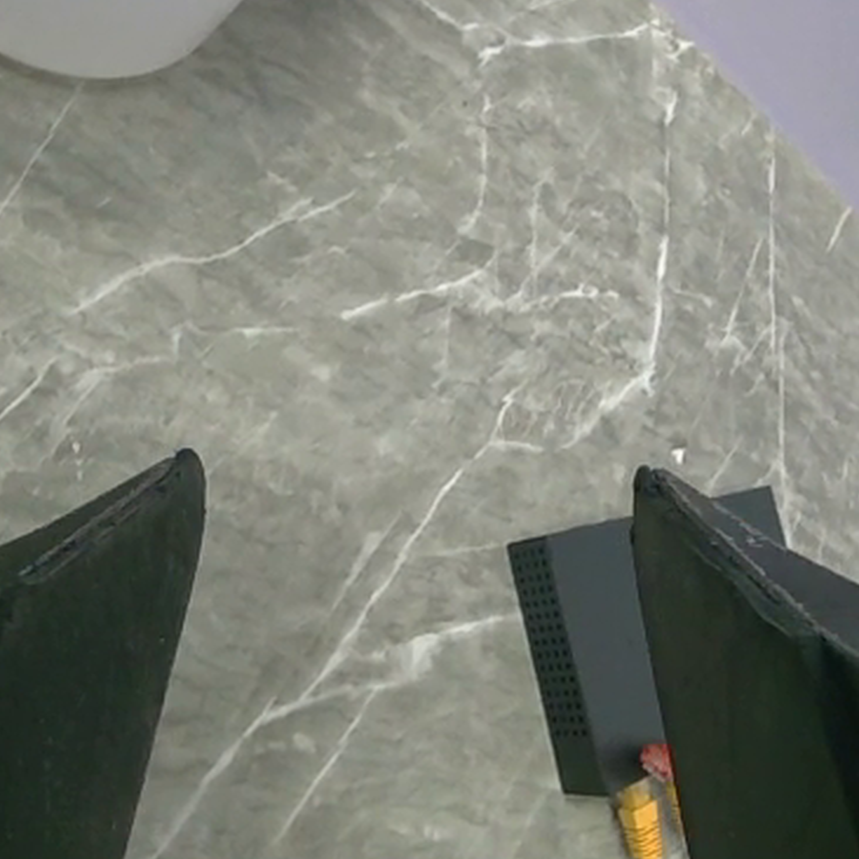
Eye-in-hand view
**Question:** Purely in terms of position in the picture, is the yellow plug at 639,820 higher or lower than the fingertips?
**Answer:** lower

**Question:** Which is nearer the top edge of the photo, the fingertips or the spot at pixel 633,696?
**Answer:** the fingertips

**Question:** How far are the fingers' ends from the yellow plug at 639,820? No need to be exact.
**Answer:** roughly 274 mm

